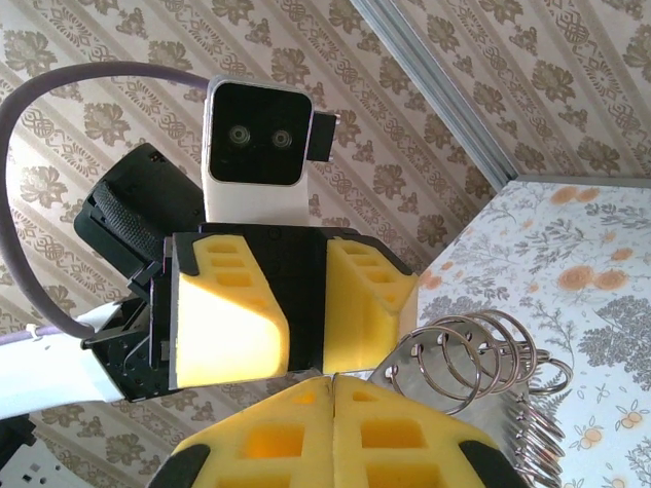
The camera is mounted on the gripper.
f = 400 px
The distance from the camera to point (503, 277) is 58.3 cm.
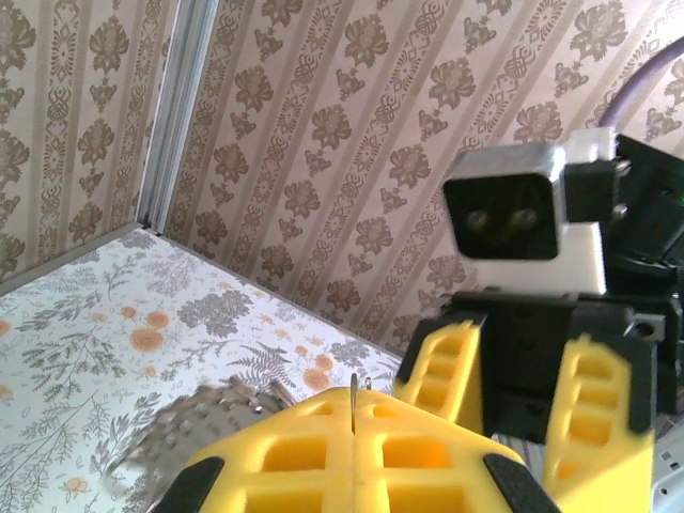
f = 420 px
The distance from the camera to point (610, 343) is 14.2 cm.
